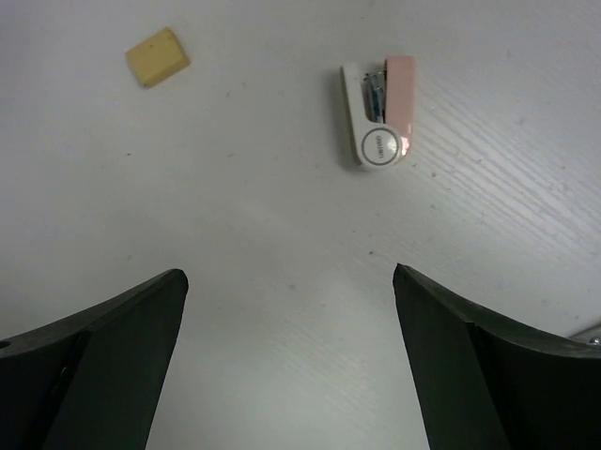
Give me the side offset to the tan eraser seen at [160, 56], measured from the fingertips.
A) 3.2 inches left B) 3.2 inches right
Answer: A
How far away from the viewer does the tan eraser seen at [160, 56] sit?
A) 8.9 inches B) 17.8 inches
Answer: A
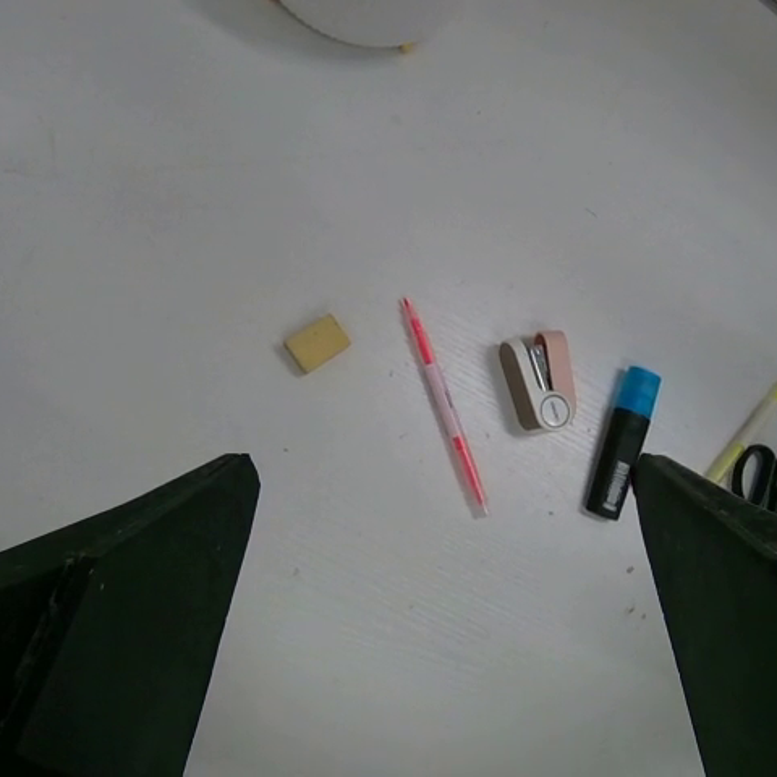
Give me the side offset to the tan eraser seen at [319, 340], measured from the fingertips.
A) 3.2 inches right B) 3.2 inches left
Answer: B
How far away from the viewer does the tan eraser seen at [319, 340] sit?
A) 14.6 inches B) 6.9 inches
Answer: A
